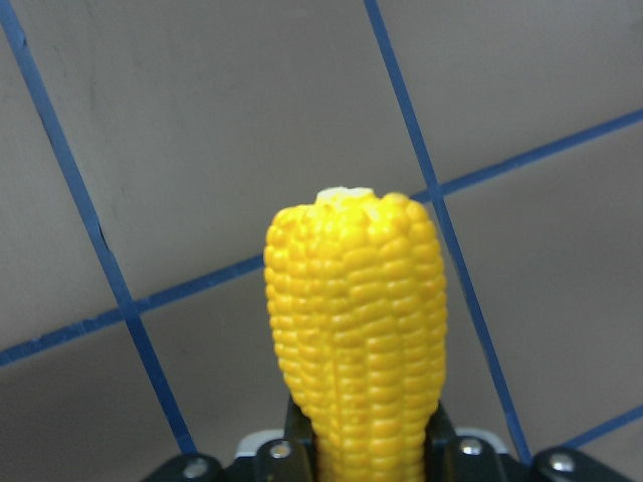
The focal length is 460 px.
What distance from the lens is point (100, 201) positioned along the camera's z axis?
12.20 inches

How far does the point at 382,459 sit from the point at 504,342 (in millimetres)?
291

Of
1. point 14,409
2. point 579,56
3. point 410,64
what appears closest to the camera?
point 14,409

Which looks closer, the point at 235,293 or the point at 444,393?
the point at 235,293

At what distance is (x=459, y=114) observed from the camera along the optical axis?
361 millimetres

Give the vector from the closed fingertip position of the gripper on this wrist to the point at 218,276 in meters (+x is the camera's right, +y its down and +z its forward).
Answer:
(-0.087, -0.033, 0.167)

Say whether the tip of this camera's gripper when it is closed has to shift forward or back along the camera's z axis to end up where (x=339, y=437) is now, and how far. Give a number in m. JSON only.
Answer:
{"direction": "back", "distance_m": 0.044}

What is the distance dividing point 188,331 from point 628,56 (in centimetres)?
41.9

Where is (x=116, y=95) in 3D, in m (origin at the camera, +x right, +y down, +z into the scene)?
(-0.140, -0.096, 0.310)

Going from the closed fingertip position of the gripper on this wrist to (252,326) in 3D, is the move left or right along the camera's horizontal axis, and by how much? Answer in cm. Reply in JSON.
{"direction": "left", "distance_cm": 6.4}

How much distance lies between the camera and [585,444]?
1.289 feet

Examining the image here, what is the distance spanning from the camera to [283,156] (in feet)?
1.095

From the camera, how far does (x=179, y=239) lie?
0.321 m

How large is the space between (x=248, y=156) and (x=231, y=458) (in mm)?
216

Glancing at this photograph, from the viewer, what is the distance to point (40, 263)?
30.3 centimetres

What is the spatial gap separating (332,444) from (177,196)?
0.241 meters

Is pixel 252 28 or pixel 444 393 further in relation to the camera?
pixel 444 393

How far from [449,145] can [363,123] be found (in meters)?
0.071

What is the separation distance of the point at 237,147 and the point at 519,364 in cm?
28.0

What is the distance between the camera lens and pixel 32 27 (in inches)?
11.76

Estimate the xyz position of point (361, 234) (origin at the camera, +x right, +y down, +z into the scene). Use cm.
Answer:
(0.8, -0.1, 10.8)

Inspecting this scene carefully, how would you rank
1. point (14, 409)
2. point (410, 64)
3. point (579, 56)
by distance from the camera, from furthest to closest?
point (579, 56), point (410, 64), point (14, 409)

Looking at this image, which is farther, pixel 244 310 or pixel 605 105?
pixel 605 105

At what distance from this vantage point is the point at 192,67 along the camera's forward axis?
1.048 feet

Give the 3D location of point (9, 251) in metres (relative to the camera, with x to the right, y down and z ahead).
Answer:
(-0.205, 0.007, 0.299)

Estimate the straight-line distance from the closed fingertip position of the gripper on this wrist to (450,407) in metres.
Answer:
0.235

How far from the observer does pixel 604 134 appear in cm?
38.7
